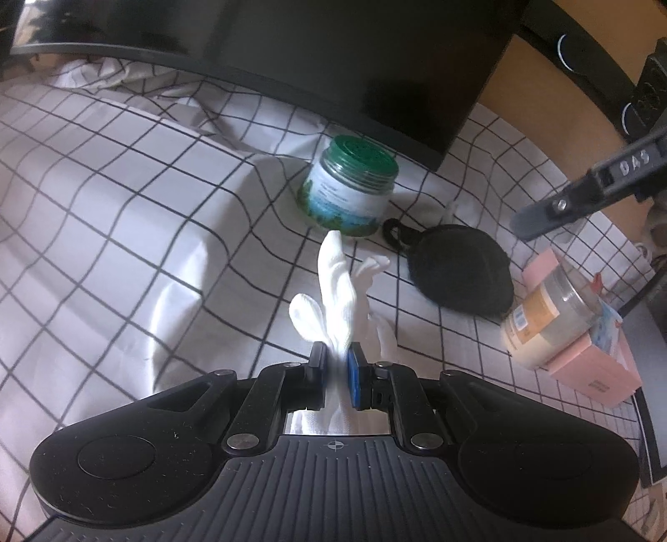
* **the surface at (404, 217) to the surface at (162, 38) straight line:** 360 mm.
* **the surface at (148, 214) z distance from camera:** 174 mm.
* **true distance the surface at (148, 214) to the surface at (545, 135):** 492 mm.
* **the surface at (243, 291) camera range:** 205 mm.
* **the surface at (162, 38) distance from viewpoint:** 227 mm.
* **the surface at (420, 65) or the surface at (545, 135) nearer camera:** The surface at (420, 65).
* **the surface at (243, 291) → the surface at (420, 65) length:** 245 mm.
